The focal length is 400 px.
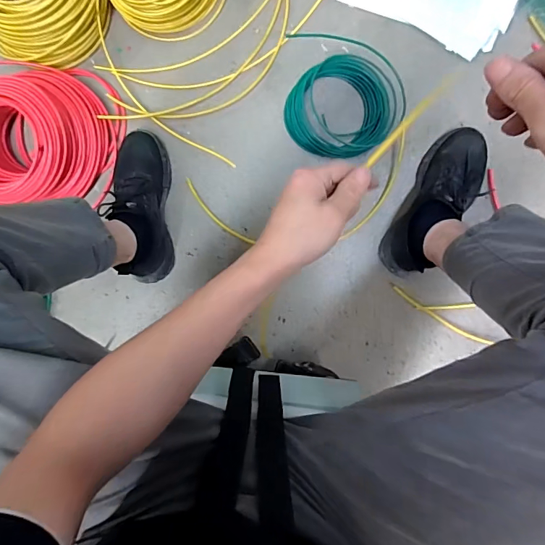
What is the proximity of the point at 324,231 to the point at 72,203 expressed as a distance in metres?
0.397

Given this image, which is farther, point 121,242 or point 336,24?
point 336,24

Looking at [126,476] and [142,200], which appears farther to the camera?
[142,200]

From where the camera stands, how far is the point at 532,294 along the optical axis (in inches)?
15.62

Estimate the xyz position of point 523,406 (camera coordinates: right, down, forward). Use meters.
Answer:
(0.186, 0.095, 0.328)

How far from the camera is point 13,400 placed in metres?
0.344

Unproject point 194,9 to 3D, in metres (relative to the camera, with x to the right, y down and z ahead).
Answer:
(-0.144, -0.483, 0.667)

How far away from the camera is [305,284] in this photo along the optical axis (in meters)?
0.766

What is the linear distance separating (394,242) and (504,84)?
49.0 centimetres

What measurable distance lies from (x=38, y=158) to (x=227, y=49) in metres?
0.398

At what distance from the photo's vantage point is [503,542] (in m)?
0.356

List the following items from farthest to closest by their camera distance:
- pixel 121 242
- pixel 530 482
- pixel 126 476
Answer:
pixel 121 242 > pixel 126 476 > pixel 530 482

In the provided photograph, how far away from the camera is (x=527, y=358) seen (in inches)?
13.42

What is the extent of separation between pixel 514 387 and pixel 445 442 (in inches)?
2.93

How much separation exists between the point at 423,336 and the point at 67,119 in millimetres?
759

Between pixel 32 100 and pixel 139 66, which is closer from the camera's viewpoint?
pixel 32 100

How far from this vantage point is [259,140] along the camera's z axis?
741mm

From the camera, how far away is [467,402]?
1.197 ft

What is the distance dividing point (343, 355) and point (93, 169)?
59.2cm

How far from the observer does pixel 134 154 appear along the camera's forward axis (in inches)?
27.65

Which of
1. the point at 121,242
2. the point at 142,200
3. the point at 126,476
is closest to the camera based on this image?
the point at 126,476

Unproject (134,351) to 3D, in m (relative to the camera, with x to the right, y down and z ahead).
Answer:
(-0.111, 0.060, 0.331)

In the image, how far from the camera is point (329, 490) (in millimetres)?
441
